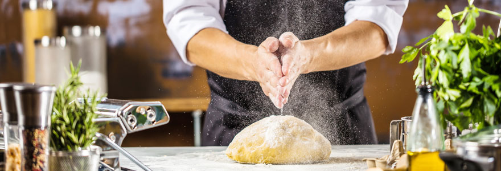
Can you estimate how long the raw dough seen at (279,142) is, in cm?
24 centimetres
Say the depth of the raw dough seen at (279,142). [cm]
180 centimetres
